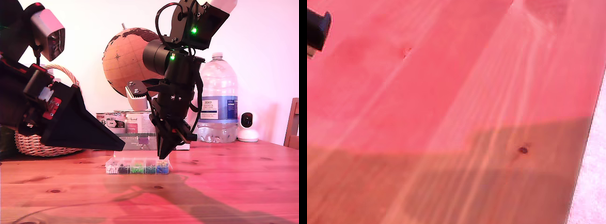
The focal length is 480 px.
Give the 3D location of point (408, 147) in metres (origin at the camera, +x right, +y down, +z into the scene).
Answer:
(-0.027, 0.020, 0.279)

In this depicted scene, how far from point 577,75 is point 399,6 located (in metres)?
0.147

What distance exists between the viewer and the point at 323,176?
249 mm

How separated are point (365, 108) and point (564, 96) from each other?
0.139 metres

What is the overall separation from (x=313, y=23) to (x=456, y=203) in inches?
4.58

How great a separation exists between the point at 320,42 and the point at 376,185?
8.5 centimetres

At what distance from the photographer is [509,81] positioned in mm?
349

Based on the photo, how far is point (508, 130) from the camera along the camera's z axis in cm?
30.9

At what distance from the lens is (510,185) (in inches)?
10.75

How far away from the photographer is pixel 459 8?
41.4 cm

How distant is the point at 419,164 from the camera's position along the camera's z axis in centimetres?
27.0

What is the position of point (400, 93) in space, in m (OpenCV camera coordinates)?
(-0.036, -0.012, 0.316)

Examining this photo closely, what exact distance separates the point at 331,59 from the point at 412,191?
12.4 centimetres

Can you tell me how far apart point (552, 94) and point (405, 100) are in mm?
104

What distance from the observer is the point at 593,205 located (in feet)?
3.831

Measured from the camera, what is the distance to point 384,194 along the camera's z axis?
0.815 feet

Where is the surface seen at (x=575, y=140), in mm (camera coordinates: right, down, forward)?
(74, 18, 315)

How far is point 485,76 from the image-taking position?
0.349 metres
